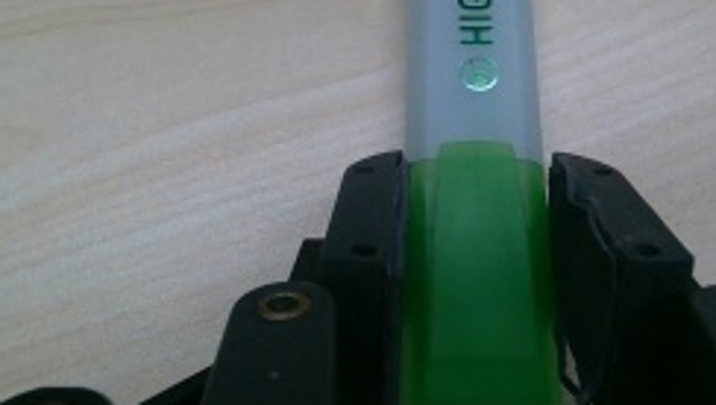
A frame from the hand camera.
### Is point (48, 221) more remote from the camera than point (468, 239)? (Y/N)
Y.

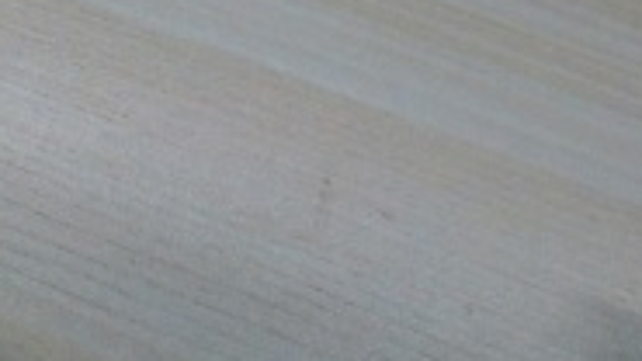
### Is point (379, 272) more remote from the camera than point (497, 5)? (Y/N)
N.

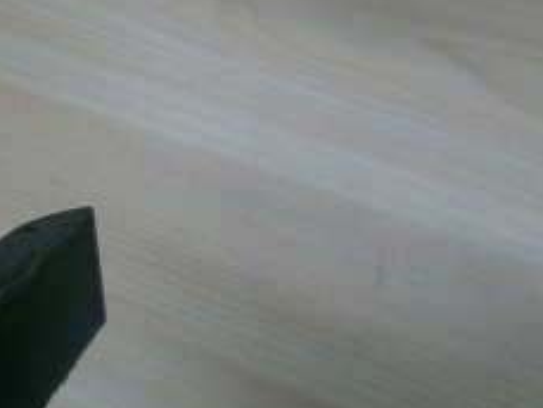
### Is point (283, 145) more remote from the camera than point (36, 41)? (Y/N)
N.

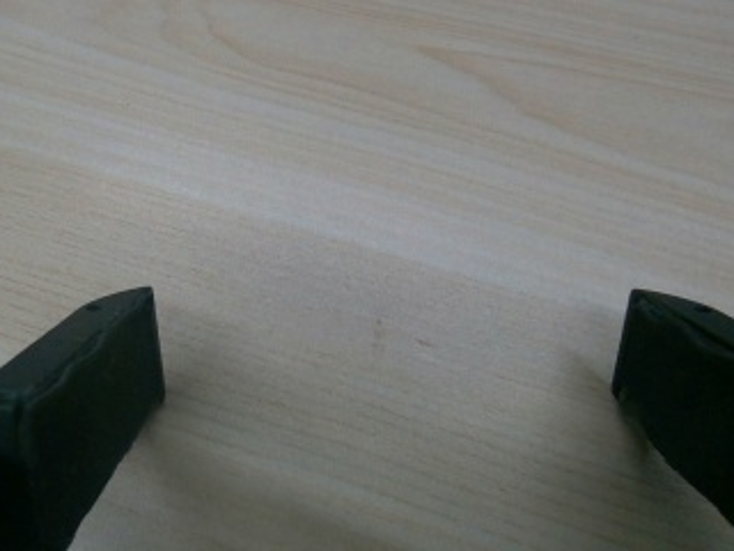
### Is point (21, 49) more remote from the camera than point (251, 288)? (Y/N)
Y.

